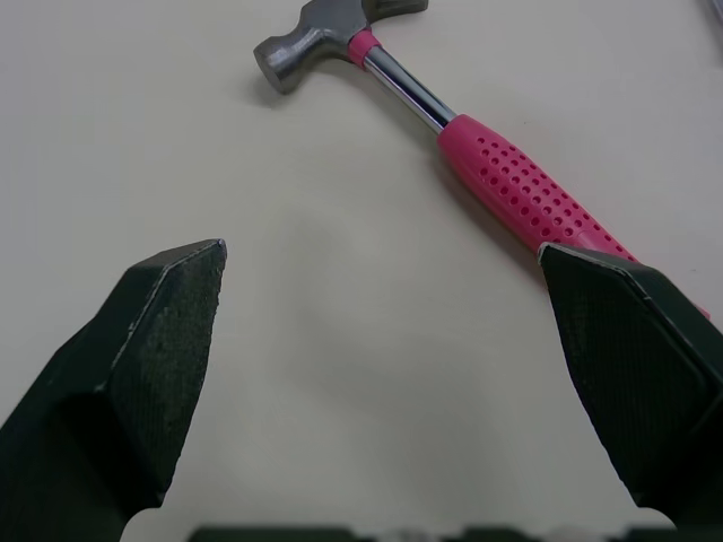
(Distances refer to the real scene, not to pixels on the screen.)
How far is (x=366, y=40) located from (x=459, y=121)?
5.1 cm

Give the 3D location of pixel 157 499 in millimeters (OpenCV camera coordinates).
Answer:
(-30, 34, 64)

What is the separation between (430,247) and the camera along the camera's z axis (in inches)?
5.49

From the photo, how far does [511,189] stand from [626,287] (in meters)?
0.076

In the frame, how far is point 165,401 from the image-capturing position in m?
0.066

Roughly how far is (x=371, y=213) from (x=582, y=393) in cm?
8.6

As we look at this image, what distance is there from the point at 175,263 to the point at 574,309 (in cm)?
7.2

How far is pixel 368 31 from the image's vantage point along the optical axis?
0.168m

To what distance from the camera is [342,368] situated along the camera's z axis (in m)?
0.124

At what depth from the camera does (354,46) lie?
0.541 ft

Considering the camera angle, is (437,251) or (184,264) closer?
(184,264)

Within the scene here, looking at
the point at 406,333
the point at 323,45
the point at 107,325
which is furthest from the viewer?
the point at 323,45

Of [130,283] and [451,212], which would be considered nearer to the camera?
[130,283]

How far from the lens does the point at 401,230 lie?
0.468ft

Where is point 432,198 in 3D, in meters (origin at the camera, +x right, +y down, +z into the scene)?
(0.023, -0.024, 0.147)

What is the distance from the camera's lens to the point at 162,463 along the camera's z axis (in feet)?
0.211

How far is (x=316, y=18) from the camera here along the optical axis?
17.0 centimetres

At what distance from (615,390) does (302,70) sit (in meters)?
0.149

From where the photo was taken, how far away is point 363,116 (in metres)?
0.159

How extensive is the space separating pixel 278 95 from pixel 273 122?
0.012m

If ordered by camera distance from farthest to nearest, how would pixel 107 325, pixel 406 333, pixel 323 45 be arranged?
pixel 323 45, pixel 406 333, pixel 107 325

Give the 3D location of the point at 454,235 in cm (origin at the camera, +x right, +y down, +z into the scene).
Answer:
(3.0, -1.1, 14.1)

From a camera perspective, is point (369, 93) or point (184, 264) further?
point (369, 93)
